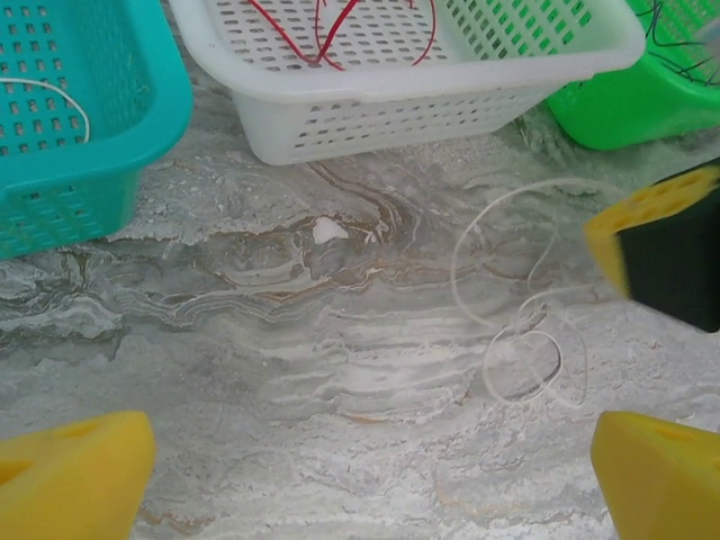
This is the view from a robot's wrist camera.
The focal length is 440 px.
[INFO] pixel (656, 228)/pixel (477, 259) farther from lens: pixel (477, 259)
[INFO] pixel (563, 428) z distance from camera: 25.9 cm
[INFO] pixel (213, 509) camera distance: 19.7 cm
